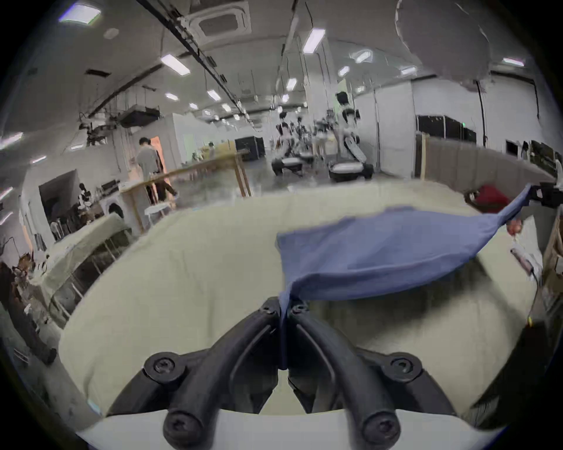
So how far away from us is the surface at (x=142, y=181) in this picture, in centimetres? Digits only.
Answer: 160.4
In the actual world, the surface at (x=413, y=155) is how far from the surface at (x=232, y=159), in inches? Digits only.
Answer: 107.5
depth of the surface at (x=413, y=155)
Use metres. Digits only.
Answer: 2.010
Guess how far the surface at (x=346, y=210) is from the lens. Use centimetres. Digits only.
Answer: 67.6
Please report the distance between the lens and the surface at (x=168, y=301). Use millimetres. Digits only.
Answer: 332
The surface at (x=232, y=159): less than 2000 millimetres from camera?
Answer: Yes.
